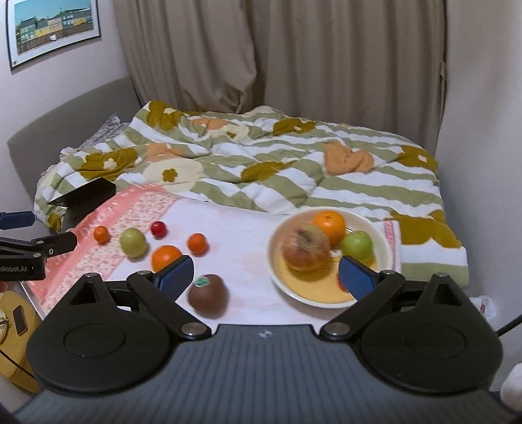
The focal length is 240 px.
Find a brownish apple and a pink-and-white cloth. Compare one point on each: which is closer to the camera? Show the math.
Brownish apple: pixel (305, 248), depth ≈ 32.8 cm
Pink-and-white cloth: pixel (248, 235), depth ≈ 44.2 cm
Depths: 32.8 < 44.2
Closer: brownish apple
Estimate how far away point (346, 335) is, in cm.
5.5
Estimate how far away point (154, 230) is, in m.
0.44
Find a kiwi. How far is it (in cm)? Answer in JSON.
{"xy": [209, 295], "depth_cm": 30.7}
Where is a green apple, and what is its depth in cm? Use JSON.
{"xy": [357, 245], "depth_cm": 34.6}
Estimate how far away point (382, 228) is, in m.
0.44
